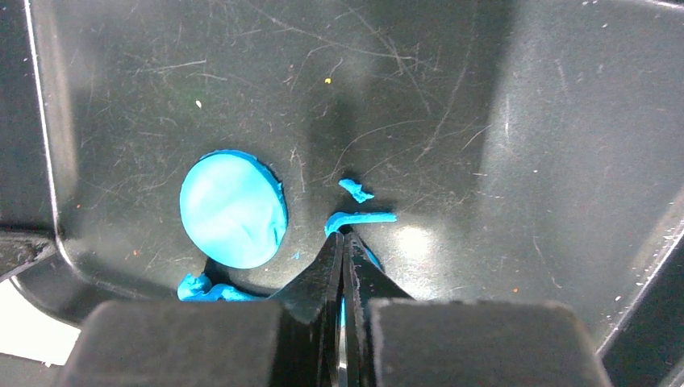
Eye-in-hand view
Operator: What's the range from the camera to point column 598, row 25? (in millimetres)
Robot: About 127 millimetres from the camera.
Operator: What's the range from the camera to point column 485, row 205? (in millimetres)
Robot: About 160 millimetres from the camera.
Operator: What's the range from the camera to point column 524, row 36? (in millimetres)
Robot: About 133 millimetres from the camera.
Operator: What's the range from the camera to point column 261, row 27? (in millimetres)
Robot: About 151 millimetres from the camera.
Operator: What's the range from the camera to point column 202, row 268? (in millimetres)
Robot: About 207 millimetres from the camera.
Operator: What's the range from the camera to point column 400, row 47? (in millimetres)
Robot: About 143 millimetres from the camera.
